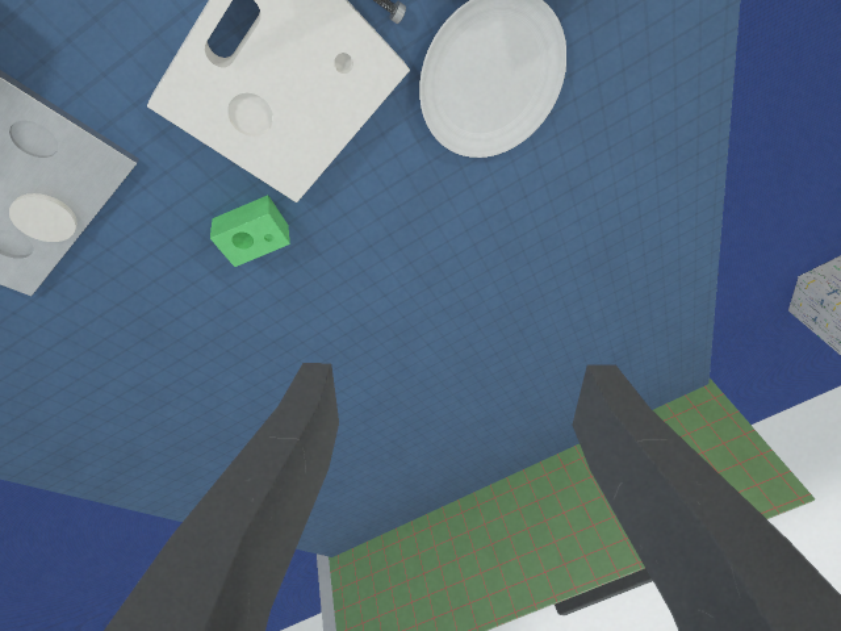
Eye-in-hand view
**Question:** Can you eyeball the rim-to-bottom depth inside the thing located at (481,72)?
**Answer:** ~1 centimeter

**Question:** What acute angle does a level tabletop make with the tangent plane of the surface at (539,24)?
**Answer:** ~23 degrees

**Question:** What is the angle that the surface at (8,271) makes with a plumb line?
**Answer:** ~90 degrees

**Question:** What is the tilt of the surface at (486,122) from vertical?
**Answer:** ~90 degrees

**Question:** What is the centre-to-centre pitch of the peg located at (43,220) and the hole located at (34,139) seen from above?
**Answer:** ~8 centimeters

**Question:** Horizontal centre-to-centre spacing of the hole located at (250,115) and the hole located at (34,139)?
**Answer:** ~18 centimeters

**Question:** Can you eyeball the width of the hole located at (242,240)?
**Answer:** ~2 centimeters

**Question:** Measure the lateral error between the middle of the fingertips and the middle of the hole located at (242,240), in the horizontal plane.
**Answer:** ~20 centimeters

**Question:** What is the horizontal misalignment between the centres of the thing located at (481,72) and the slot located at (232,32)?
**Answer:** ~23 centimeters

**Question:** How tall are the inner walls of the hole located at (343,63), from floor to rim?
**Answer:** ~1 centimeter

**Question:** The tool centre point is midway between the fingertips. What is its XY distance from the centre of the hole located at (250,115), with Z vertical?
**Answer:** ~9 centimeters

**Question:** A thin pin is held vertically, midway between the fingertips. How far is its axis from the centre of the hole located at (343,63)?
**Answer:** ~2 centimeters

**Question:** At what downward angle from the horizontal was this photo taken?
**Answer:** ~42 degrees

